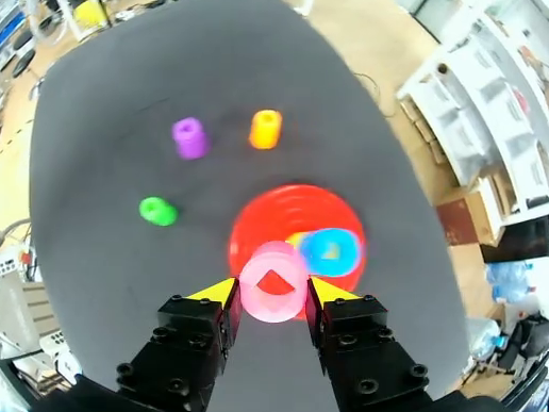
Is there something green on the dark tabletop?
Yes, there is a small green piece on the left side of the tabletop.
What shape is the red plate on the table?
The red plate is round.
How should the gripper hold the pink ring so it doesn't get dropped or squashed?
Gently but firmly, by its sides
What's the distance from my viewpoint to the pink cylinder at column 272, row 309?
11.5 centimeters
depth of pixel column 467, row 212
92.4 centimeters
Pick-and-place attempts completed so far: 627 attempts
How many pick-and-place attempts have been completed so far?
627 attempts
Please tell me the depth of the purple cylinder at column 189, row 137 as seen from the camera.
24.4 centimeters
